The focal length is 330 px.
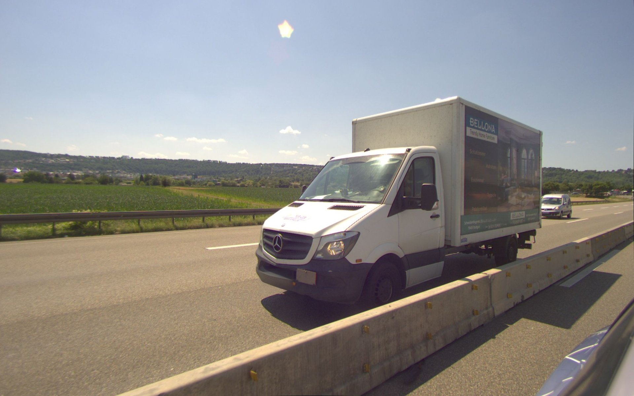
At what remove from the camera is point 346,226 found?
4.11m

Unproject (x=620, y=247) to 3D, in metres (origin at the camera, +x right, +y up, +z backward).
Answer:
(9.08, -1.51, -9.67)

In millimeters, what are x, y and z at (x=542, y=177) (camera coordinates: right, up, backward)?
(5346, 387, -7635)

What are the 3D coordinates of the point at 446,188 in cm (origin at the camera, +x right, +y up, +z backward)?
(208, 8, -509)

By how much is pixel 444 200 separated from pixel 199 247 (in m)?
6.75

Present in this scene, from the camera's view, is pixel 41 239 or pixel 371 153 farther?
pixel 41 239

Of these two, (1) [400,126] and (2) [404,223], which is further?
(1) [400,126]

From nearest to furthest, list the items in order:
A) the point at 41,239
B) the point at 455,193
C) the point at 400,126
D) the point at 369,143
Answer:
the point at 455,193, the point at 400,126, the point at 369,143, the point at 41,239

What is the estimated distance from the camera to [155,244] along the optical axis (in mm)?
9639

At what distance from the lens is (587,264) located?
7213mm

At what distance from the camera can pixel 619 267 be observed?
6965 millimetres

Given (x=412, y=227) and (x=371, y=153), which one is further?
(x=371, y=153)

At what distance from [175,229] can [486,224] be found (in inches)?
450

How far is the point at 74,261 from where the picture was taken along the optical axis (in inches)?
281

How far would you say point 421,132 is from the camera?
580 cm

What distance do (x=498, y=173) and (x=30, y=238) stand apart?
517 inches

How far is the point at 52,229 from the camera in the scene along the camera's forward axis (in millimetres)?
11093

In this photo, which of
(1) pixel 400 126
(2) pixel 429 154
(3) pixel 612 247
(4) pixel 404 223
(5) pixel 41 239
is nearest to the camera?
(4) pixel 404 223

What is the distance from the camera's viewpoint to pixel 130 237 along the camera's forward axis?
10.9m

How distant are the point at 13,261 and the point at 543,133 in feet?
39.7

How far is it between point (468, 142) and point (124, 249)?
28.1 ft

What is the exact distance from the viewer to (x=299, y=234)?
15.4 feet

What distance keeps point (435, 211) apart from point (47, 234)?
475 inches
